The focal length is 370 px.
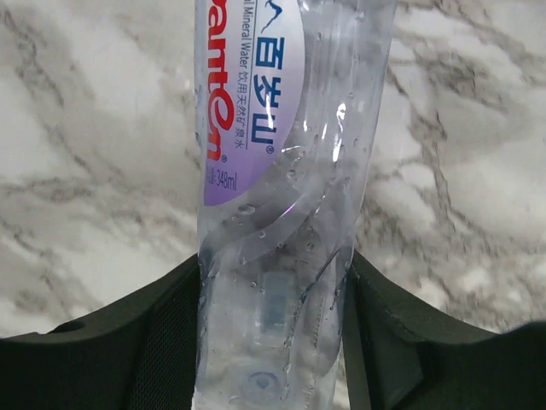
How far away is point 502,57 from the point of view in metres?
0.150

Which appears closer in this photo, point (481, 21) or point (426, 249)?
point (481, 21)

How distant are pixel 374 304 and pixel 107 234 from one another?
13.7 centimetres

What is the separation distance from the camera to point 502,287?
17.7 cm

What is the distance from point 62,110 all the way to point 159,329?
0.122 m

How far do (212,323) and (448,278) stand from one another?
0.390ft

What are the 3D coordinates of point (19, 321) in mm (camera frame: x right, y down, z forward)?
(-129, 59, 193)

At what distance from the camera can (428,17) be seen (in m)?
0.147

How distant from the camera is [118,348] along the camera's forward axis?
0.066 metres

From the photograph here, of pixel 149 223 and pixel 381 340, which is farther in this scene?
pixel 149 223

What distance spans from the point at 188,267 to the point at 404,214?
10.3cm

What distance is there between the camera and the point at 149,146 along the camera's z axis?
6.56 inches

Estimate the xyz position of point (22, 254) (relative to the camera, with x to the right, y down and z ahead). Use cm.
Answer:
(-12.1, 2.4, 18.3)

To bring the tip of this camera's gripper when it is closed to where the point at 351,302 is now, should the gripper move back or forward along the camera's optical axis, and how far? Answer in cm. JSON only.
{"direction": "back", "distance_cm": 3.5}

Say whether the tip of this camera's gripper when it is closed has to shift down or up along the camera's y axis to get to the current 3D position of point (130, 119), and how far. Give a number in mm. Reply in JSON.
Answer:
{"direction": "up", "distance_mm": 57}

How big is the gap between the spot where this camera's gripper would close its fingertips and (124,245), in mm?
78

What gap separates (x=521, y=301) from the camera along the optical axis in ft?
0.585

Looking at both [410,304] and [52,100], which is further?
[52,100]

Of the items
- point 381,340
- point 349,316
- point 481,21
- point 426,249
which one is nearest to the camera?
point 381,340

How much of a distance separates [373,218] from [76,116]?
0.139 meters

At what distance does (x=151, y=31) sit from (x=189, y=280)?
105mm

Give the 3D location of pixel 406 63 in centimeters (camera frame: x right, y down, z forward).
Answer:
(5.6, -5.9, 15.3)

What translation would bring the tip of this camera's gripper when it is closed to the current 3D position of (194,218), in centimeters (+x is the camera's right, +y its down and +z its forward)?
(-3.7, -1.4, 2.5)

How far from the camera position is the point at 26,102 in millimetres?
164

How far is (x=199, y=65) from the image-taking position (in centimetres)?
15.5

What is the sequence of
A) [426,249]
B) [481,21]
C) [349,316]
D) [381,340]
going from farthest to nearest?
[426,249], [481,21], [349,316], [381,340]

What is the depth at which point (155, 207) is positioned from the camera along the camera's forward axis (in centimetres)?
17.4
